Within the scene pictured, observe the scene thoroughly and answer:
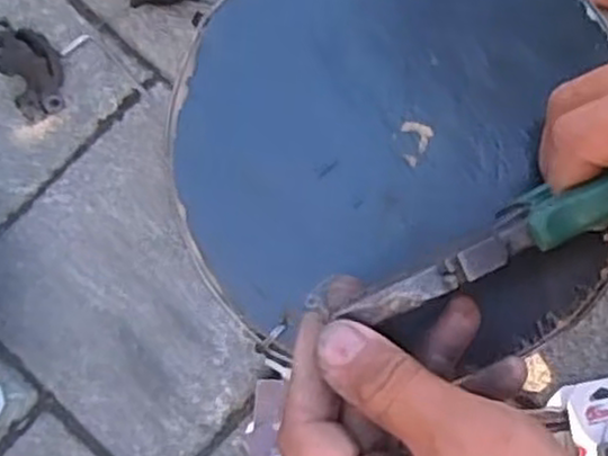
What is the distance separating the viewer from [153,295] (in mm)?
686

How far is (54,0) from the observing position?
74.0 cm

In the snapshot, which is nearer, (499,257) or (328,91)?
(499,257)

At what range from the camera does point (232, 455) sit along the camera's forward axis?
0.660 m

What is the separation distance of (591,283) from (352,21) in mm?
173

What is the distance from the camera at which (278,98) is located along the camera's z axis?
0.403 m

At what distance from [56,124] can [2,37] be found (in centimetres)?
8.1

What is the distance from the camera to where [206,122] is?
404mm

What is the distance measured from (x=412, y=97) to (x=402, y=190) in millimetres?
47

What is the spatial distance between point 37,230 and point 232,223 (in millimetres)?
355

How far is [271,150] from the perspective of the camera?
0.403 meters

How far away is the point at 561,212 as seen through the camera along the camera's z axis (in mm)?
315

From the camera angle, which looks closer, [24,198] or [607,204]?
[607,204]

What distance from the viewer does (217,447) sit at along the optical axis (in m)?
0.662

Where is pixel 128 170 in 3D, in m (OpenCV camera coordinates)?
(-0.146, -0.049, 0.707)

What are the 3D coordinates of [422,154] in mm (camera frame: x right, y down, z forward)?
(58, -36, 397)

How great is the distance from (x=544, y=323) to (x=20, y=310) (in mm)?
465

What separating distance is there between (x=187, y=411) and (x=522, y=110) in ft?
1.294

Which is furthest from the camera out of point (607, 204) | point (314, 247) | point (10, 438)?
point (10, 438)

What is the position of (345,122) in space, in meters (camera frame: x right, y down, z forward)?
(0.020, -0.052, 0.402)

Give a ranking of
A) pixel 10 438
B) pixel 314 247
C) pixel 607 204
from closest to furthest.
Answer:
pixel 607 204 → pixel 314 247 → pixel 10 438

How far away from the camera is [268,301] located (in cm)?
39.8

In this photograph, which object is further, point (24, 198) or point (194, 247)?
point (24, 198)
